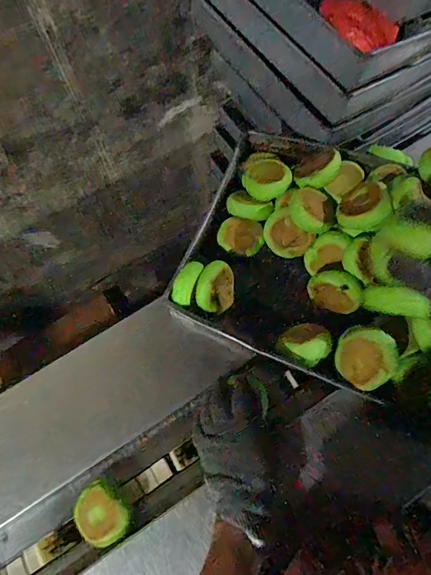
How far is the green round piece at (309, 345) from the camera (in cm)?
56.2
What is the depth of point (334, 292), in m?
0.549
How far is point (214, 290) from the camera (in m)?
0.574
